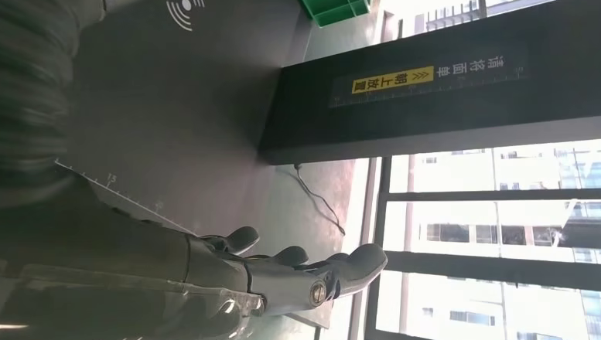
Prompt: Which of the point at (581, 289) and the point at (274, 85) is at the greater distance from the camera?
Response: I'd go with the point at (581, 289).

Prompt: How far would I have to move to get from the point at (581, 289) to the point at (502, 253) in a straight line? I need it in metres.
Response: My estimate is 0.53 meters.

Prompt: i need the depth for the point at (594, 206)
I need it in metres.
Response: Roughly 2.70 meters.

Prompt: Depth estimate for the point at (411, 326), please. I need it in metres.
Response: Estimated at 2.80 meters.

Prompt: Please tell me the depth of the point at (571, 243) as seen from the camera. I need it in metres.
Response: It's roughly 2.64 meters from the lens.

